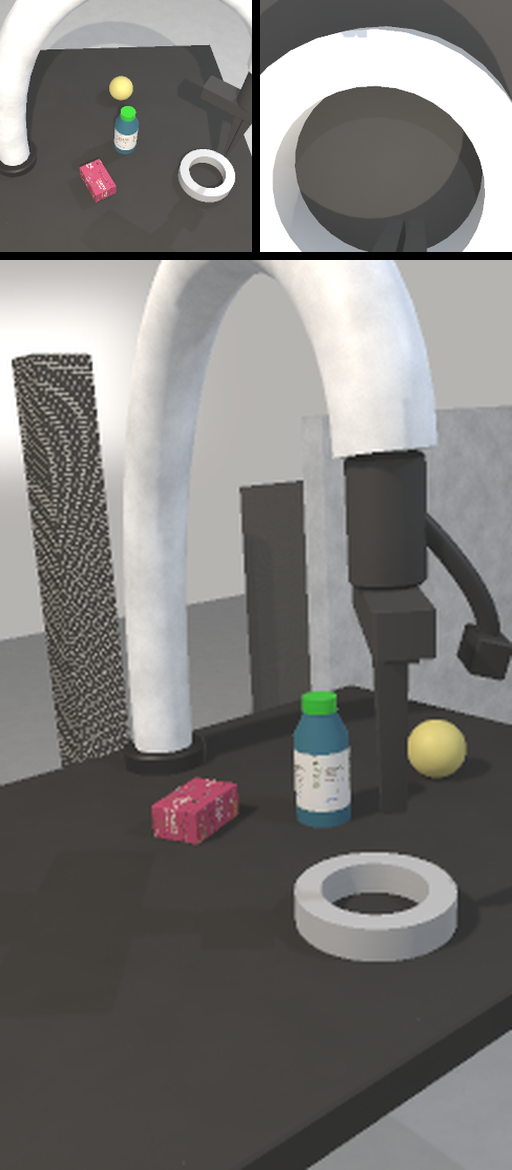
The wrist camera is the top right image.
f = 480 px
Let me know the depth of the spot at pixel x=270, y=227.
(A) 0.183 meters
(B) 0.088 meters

A

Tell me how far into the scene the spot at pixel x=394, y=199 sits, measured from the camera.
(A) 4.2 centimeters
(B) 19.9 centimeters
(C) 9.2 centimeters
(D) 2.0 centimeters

B

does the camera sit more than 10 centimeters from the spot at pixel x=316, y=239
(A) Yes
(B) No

A

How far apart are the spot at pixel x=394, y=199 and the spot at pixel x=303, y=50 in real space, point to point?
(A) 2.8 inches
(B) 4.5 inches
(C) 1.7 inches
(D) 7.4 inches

A

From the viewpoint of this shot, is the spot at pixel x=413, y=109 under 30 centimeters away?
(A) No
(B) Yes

B

